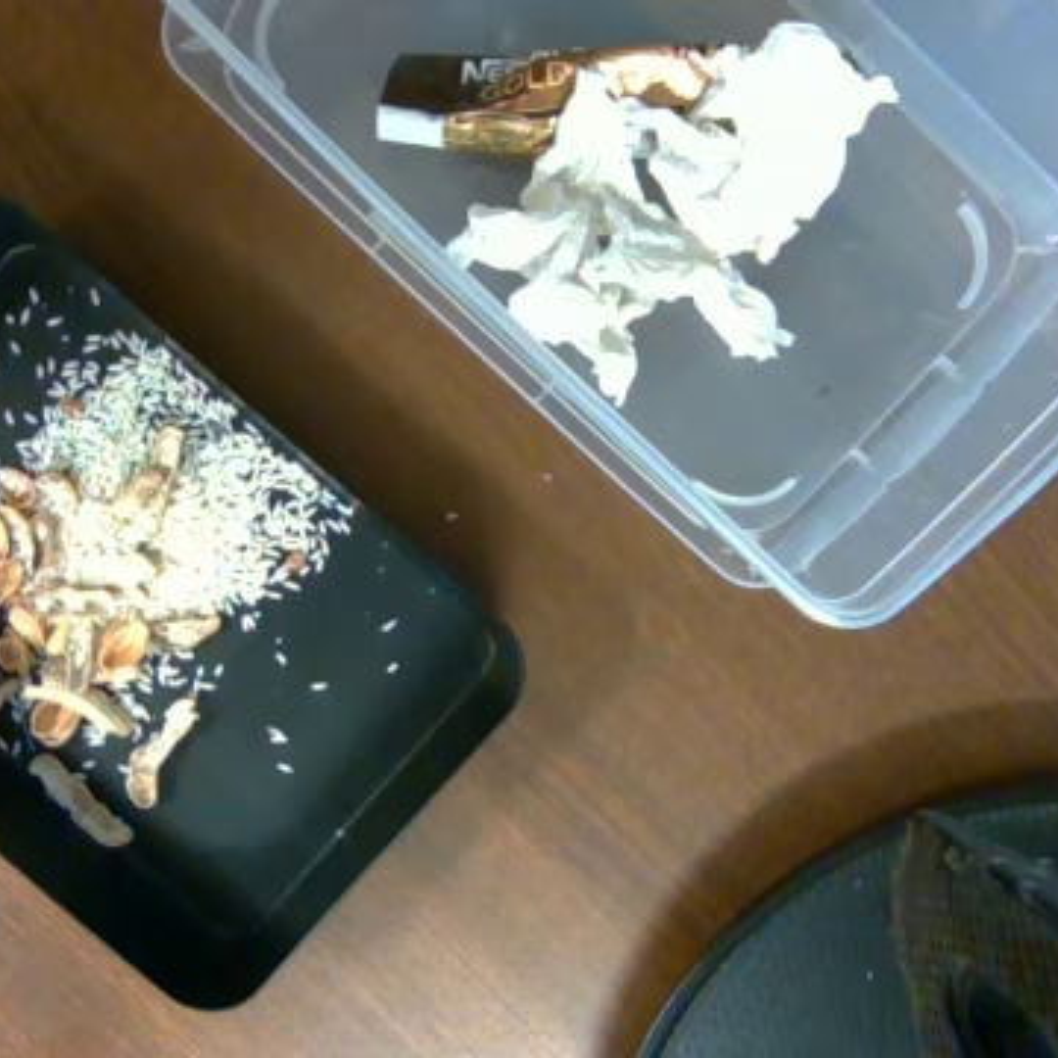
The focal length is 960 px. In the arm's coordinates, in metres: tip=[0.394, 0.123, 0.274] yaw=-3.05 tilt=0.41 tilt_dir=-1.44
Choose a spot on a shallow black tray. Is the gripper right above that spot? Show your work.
Shallow black tray: pixel (204, 897)
Where the gripper would land: (451, 590)
Offset right in the picture ≈ -0.099 m
Offset up in the picture ≈ -0.125 m
Picture right, in the arm's axes = (cos(yaw), sin(yaw)) = (cos(-3.05), sin(-3.05)) = (-0.996, -0.091)
Picture up, in the arm's axes = (-sin(yaw), cos(yaw)) = (0.091, -0.996)
Move = offset right · picture right + offset up · picture up = -0.099 · (-0.996, -0.091) + (-0.125) · (0.091, -0.996) = (0.087, 0.134) m
New position = tip + move = (0.394, 0.123) + (0.087, 0.134) = (0.481, 0.257) m
Length of the move = √(0.087² + 0.134²) = 0.160 m
Lined up (within 0.02 m)? 0.160 ≥ 0.02, so no
